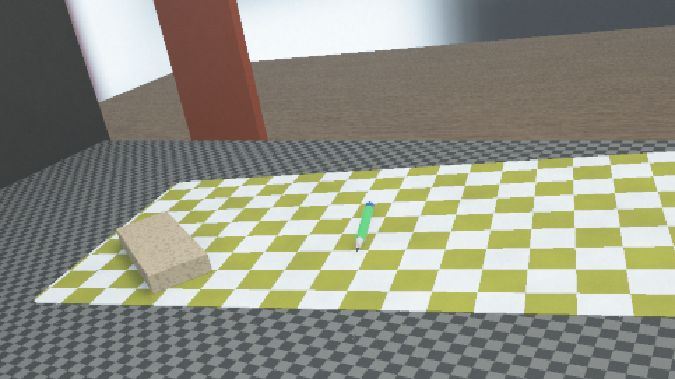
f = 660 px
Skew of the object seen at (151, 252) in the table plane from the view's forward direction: 25°
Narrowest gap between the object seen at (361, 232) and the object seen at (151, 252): 12.8 centimeters
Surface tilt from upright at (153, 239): 90°
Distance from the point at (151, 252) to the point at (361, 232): 19.0 centimeters
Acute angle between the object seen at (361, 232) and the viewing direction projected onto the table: 13°
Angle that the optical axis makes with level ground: 21°
